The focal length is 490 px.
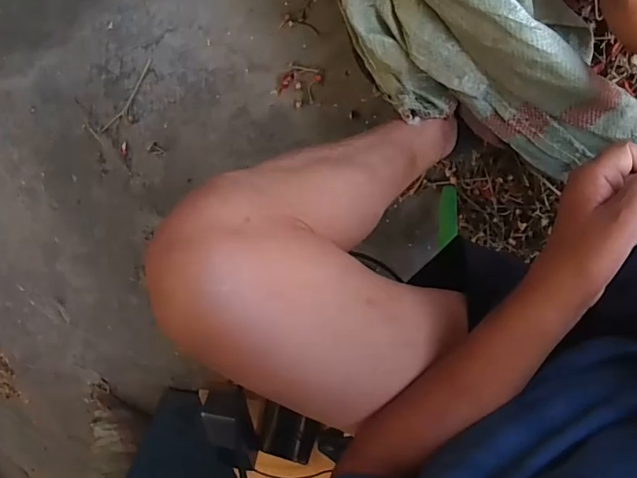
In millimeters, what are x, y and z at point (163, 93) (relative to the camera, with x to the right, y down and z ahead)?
(-273, -224, 757)

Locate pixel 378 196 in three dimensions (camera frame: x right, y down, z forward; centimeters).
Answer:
(6.0, -4.2, 47.1)

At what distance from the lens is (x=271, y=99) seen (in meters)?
0.720

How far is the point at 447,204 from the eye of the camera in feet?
2.385

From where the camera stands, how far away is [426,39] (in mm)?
464

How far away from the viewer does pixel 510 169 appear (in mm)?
678

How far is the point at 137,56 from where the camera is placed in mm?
730

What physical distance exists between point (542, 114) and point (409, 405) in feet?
1.122

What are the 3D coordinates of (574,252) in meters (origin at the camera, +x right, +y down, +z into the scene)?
(0.163, 0.011, 0.280)

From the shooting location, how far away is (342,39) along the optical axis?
0.655 metres

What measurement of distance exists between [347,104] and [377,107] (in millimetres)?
45

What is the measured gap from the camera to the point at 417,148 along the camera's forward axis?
53.6 cm

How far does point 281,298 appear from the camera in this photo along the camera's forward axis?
325mm

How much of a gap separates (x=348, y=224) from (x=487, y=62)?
0.218 meters

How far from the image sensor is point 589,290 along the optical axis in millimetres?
279
